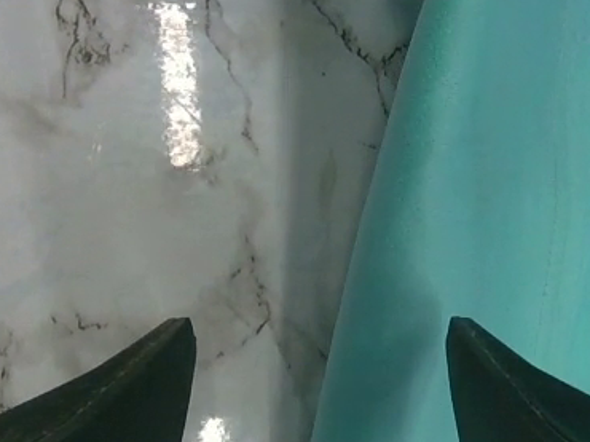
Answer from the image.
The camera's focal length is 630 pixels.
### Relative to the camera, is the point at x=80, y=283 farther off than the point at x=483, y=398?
yes

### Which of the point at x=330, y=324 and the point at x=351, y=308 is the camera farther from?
the point at x=330, y=324

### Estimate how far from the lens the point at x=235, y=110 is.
194 mm

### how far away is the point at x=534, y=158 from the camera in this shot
196 mm

